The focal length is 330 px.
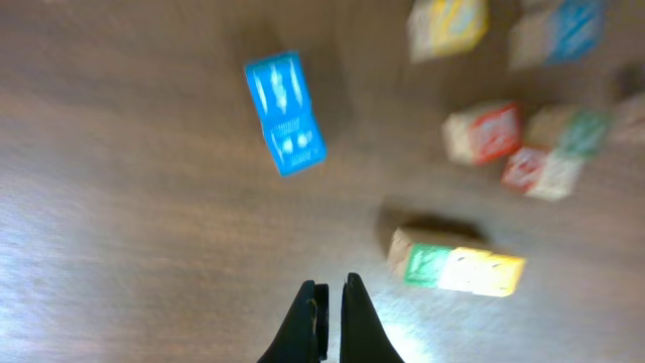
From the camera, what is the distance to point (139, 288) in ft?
0.75

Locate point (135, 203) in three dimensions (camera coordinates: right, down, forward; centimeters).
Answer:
(-12.5, 1.4, 21.6)

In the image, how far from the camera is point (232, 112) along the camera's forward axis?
21.5 centimetres

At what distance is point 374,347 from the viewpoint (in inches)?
2.41

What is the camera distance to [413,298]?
0.27 meters

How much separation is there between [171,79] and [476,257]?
0.793ft

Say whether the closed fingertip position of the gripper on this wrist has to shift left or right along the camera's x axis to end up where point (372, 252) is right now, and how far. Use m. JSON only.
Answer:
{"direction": "right", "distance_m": 0.039}

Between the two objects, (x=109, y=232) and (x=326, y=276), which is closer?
(x=109, y=232)

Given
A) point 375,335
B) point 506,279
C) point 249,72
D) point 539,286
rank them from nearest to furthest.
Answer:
1. point 375,335
2. point 249,72
3. point 506,279
4. point 539,286

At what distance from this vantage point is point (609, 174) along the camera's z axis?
285 millimetres

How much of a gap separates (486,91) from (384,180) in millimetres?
103

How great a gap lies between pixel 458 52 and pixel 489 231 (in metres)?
0.15

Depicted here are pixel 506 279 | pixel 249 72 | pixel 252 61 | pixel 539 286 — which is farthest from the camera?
pixel 539 286

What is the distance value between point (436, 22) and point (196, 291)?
0.24 m

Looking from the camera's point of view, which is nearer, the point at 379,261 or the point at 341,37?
the point at 341,37

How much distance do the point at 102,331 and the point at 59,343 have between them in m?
0.03

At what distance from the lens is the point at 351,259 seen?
255 mm

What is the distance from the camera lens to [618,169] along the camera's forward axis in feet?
0.94

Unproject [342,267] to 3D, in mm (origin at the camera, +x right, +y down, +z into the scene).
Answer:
(15, 67, 255)

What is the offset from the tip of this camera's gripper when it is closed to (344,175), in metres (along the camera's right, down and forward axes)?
(0.016, -0.038, 0.144)

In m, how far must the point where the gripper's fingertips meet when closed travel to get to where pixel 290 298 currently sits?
0.17

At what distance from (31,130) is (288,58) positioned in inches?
6.34

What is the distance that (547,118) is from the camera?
24.0 cm

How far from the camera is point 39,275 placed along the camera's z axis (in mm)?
214

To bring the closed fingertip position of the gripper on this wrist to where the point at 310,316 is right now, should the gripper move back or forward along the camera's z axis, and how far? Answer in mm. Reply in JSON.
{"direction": "back", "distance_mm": 22}

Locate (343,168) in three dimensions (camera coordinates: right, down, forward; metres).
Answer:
(0.014, -0.010, 0.238)
